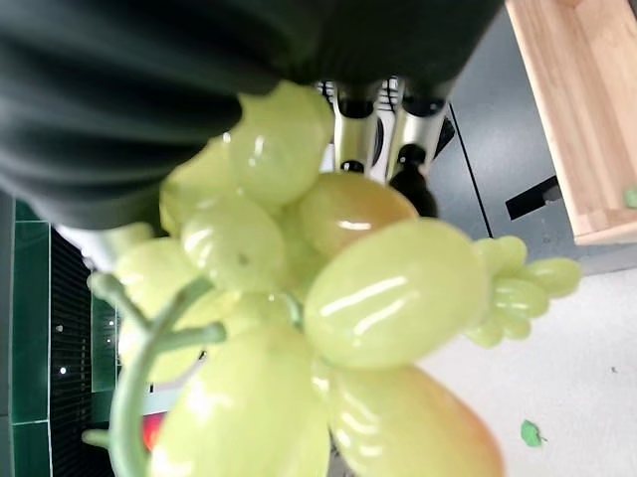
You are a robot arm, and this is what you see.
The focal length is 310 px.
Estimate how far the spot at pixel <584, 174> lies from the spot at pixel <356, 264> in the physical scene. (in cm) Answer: The distance of the spot at pixel <356, 264> from the spot at pixel <584, 174> is about 47.4cm.
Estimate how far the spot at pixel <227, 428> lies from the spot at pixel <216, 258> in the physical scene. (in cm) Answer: The distance of the spot at pixel <216, 258> from the spot at pixel <227, 428> is about 3.6cm.
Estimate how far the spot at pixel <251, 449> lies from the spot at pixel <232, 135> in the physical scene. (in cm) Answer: The distance of the spot at pixel <232, 135> from the spot at pixel <251, 449> is about 6.8cm.
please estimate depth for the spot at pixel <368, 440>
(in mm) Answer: The estimated depth of the spot at pixel <368, 440> from the camera is 61mm.
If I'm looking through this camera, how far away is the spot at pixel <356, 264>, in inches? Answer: The distance between the lens and the spot at pixel <356, 264> is 2.6in.
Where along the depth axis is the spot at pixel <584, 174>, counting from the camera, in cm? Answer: In this image, the depth of the spot at pixel <584, 174> is roughly 38.7cm.
